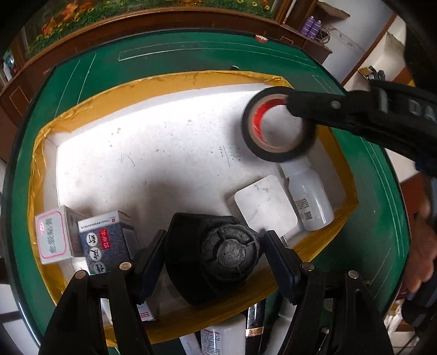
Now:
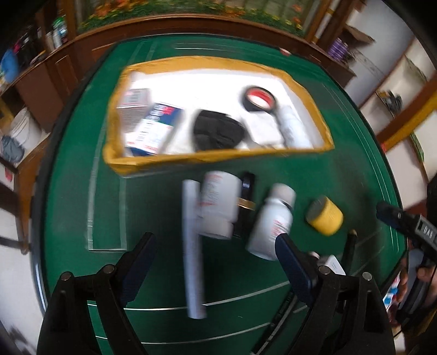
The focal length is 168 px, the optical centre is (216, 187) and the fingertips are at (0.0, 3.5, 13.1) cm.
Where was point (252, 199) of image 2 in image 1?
[262, 321]
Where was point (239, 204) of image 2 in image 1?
[248, 335]
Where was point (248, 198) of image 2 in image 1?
[257, 323]
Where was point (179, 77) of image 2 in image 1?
[119, 123]
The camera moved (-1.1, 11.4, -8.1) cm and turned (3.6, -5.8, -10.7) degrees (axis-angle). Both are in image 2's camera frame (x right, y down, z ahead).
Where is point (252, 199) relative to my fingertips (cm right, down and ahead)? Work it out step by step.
Same point in image 1: (262, 321)
Lens distortion: too large to triangulate
Depth ≈ 17.9 cm
Right of the camera = (x − centre x) × depth / focal length = (252 − 216) × 17.9 / 168 = 3.8 cm
Down from the camera = (y − centre y) × depth / focal length = (199 − 187) × 17.9 / 168 = 1.3 cm
From the fingertips = (right, down, depth) − fingertips = (3.8, 1.3, 17.9) − (0.0, 3.5, 13.1) = (3.8, -2.2, 4.8) cm
Is that point where the fingertips would close? no
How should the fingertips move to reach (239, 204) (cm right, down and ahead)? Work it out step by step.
Same point in image 1: (248, 335)
Lens distortion: too large to triangulate
Depth ≈ 17.1 cm
Right of the camera = (x − centre x) × depth / focal length = (239 − 216) × 17.1 / 168 = 2.3 cm
Down from the camera = (y − centre y) × depth / focal length = (204 − 187) × 17.1 / 168 = 1.7 cm
From the fingertips = (right, down, depth) − fingertips = (2.3, 1.7, 17.1) − (0.0, 3.5, 13.1) = (2.3, -1.8, 4.0) cm
Is that point where the fingertips would close? no
